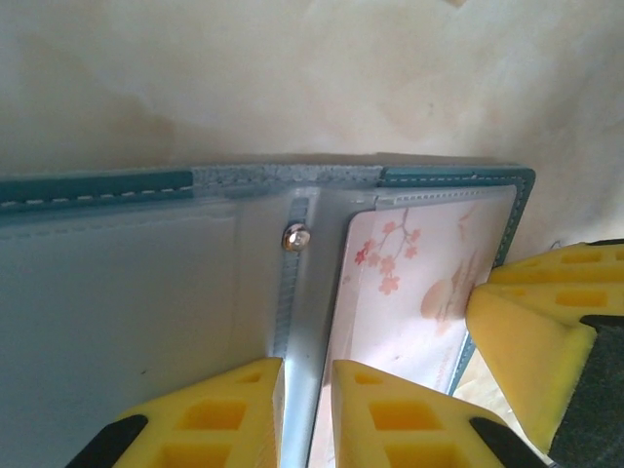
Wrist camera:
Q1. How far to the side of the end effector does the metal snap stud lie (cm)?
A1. Left: 0.3 cm.

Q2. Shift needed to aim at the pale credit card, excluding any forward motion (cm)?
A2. Right: 2.9 cm, up: 1.8 cm.

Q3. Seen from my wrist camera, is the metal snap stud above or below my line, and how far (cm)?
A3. Up: 3.7 cm.

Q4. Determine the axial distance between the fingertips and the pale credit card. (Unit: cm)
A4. 1.9 cm.

